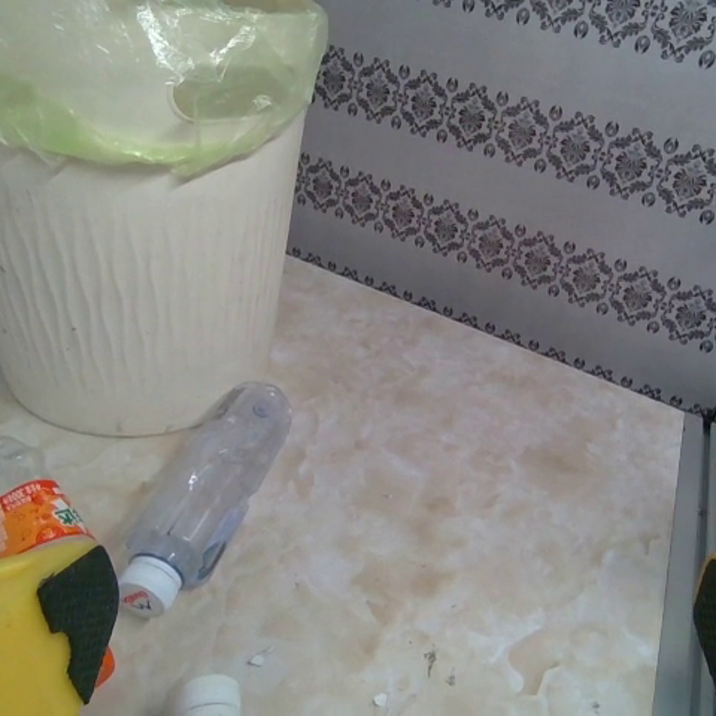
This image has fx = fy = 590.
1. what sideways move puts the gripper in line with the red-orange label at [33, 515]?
Something like 0.202 meters to the left.
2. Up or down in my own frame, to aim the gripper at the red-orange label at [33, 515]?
Go down.
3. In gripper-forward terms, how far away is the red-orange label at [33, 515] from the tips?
Around 0.178 meters forward.
